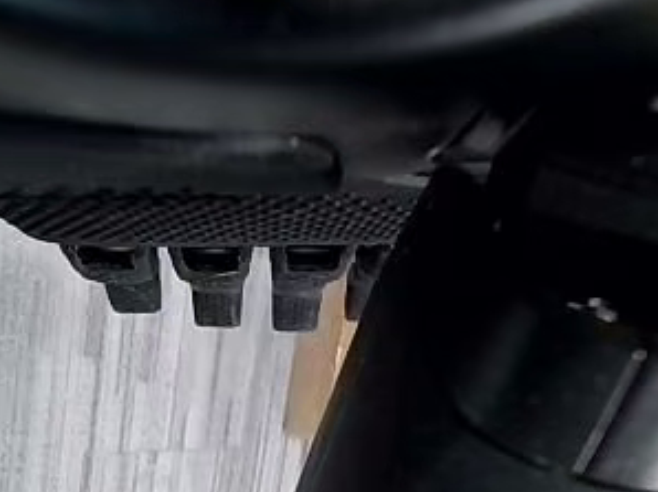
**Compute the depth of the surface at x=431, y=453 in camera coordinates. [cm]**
5.8 cm

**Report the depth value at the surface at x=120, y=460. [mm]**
854 mm

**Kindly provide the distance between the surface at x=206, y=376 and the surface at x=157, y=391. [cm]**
10.4 cm

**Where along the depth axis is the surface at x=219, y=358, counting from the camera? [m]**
1.022 m

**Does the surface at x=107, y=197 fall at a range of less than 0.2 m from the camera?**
yes

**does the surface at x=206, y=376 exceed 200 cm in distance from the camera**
no

